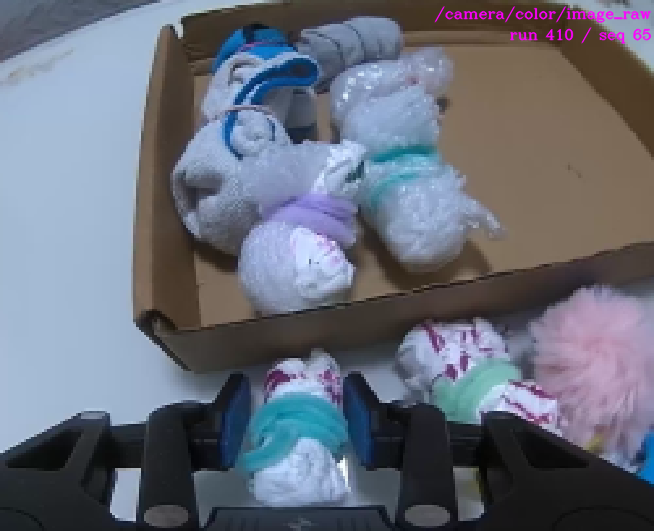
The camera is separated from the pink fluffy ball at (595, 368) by 12.1 cm.
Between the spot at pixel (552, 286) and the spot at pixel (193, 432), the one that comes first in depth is the spot at pixel (193, 432).
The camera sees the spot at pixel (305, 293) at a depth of 14.1 cm.
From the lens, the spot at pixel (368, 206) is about 17.9 cm away.
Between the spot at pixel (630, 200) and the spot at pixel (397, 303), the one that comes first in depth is the spot at pixel (397, 303).
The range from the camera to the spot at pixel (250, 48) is 21.3 cm.
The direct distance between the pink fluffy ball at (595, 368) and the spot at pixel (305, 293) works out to 9.9 cm.
